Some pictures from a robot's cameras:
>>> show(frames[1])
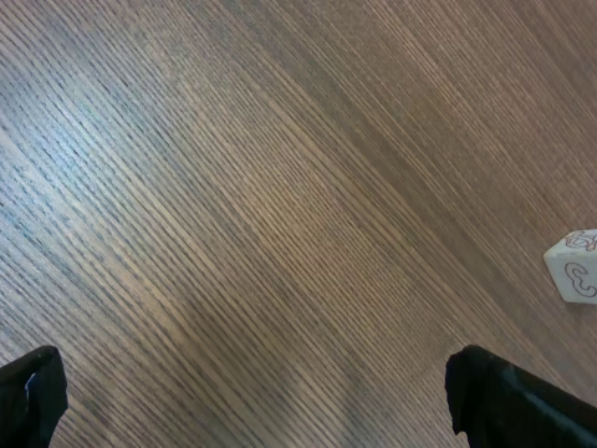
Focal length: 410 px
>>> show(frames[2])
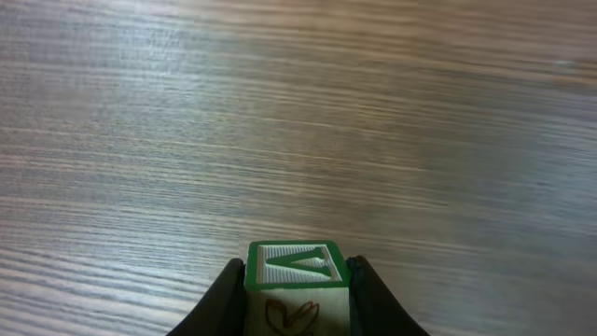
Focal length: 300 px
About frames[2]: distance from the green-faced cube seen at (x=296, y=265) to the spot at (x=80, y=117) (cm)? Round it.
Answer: The distance is about 13 centimeters.
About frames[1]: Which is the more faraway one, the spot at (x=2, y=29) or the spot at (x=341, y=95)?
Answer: The spot at (x=341, y=95) is deeper.
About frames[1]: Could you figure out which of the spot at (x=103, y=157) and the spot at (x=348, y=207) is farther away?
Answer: The spot at (x=348, y=207), I'd say.
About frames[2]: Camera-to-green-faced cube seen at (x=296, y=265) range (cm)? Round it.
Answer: 9 centimeters or so.
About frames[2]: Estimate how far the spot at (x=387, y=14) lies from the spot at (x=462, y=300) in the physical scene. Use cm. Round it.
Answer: Best guess: 14 centimeters.
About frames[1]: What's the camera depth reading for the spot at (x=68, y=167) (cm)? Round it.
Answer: Somewhere near 15 centimeters.
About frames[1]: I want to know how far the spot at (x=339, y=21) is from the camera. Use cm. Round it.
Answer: Around 21 centimeters.
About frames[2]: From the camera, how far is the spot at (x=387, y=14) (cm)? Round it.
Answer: Depth: 13 centimeters.
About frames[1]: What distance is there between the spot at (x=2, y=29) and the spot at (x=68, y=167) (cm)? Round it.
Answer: I'd say 6 centimeters.
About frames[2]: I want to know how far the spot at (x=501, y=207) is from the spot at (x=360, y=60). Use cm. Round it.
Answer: That's roughly 9 centimeters.
